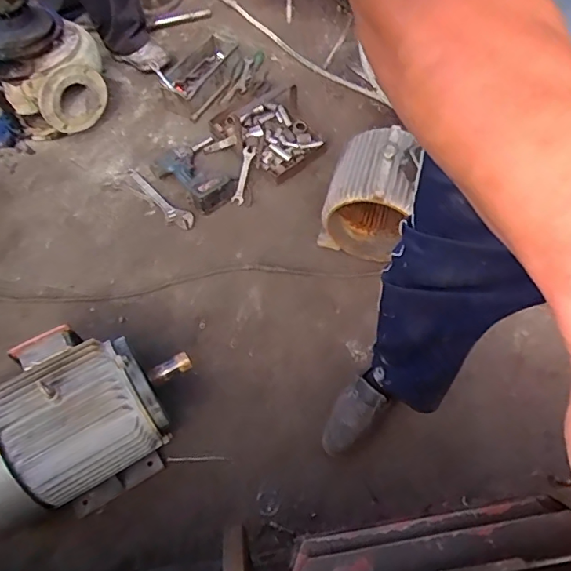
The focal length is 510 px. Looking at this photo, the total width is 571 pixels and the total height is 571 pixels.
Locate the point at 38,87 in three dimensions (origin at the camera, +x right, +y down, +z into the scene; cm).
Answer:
(-69.4, -55.5, 142.1)

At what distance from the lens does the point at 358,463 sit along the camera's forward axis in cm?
107.6

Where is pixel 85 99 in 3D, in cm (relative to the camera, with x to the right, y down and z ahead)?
(-56.3, -52.4, 142.4)

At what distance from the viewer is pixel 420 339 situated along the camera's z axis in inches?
33.33

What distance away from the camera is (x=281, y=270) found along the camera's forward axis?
1294mm

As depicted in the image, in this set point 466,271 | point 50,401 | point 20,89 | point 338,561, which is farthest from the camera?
point 20,89

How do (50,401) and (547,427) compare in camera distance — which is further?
(547,427)

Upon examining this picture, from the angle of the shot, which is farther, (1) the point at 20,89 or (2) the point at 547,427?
(1) the point at 20,89

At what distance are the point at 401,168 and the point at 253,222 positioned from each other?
17.24 inches

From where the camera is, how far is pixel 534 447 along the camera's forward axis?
3.527ft

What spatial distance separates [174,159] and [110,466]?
0.863 meters

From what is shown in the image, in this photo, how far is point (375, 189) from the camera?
1.116 m

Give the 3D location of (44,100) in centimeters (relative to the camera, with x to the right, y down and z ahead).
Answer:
(-65.3, -50.0, 137.2)

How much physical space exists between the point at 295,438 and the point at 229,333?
28.5 cm

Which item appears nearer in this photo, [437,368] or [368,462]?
[437,368]

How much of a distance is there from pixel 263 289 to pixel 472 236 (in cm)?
72.3

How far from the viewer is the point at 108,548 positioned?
97.7 centimetres

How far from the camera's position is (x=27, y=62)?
139.5 centimetres

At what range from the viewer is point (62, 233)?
4.573 ft

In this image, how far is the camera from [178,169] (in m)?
1.422

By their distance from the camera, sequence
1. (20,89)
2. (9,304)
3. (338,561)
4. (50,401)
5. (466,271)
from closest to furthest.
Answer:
(338,561) < (466,271) < (50,401) < (9,304) < (20,89)

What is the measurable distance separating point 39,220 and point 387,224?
96.2 cm

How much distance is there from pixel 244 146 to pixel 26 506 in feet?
3.336
